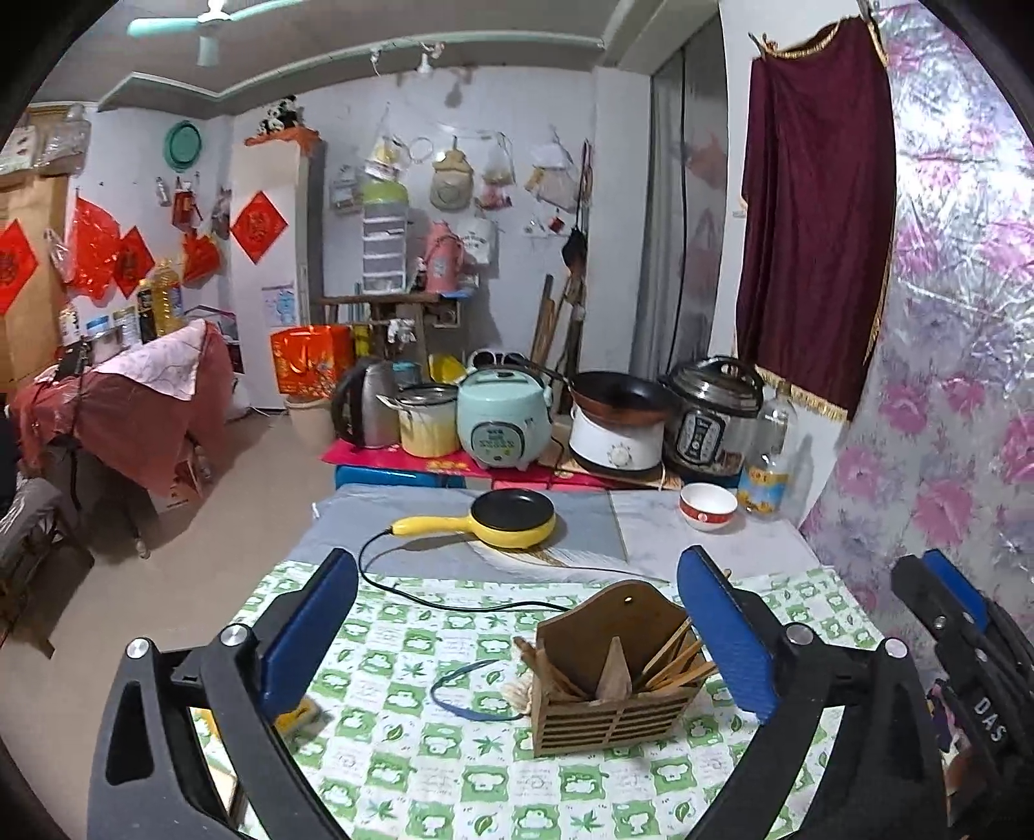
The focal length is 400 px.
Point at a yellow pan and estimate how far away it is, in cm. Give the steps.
Position in the image: (508, 517)
Opposite edges: (401, 519), (555, 519)
Size in pixels = 555 - 401 = 154 px
True size ≈ 26.3 cm
Depth = focal length · true size / size in pixels = 400 · 26.3 / 154 = 68.3 cm
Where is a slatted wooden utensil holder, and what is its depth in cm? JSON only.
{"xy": [630, 610], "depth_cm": 30.5}
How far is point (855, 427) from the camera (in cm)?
54.7
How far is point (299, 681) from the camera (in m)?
0.07
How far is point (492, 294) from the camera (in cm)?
226.0
